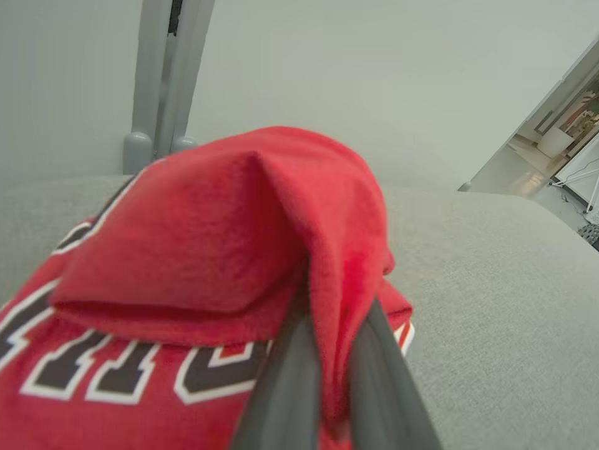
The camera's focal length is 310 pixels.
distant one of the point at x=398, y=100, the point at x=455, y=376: the point at x=398, y=100
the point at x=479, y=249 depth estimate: 0.361 metres
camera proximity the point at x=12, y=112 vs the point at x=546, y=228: the point at x=12, y=112
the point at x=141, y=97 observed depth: 0.459 metres
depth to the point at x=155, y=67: 0.438 metres
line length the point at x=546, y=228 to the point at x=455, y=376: 0.488 metres
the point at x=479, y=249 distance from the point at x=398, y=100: 0.409 metres
